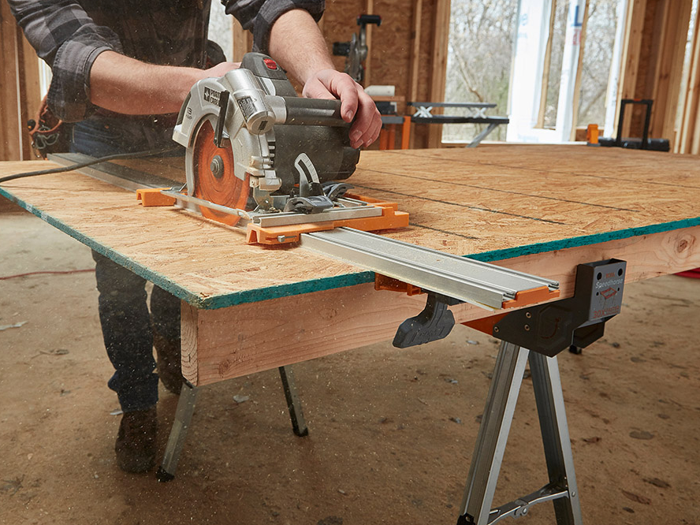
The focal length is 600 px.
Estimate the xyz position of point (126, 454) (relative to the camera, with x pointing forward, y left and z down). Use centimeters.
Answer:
(153, 58, 50)

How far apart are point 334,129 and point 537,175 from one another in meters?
0.87

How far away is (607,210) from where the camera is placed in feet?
3.45

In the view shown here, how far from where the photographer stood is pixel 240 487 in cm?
151

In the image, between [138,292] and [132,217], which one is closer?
[132,217]

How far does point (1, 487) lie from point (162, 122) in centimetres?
99

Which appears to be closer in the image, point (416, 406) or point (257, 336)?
point (257, 336)

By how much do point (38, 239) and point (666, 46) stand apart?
5.84 metres

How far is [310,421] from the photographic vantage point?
1854 millimetres

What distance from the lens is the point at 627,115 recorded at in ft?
20.6

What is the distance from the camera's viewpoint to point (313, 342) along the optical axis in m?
0.66

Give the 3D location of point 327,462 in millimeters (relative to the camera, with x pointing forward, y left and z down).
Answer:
(1643, 63, 547)

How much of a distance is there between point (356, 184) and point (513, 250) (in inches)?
24.7

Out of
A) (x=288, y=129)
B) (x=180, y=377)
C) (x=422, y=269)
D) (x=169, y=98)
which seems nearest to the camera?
(x=422, y=269)

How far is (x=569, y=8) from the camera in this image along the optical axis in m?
7.11

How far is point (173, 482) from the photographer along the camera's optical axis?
1.51 metres

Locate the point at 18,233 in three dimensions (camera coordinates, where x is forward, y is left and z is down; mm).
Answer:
(3717, 2138, -185)

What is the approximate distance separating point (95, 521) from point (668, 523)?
1.35 metres

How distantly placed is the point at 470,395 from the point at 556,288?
1.58 m

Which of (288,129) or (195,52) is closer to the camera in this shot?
(288,129)

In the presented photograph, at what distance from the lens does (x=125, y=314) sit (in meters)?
1.47

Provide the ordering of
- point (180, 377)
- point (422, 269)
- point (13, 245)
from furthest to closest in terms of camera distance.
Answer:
point (13, 245) > point (180, 377) > point (422, 269)

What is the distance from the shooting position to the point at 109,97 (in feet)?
3.47
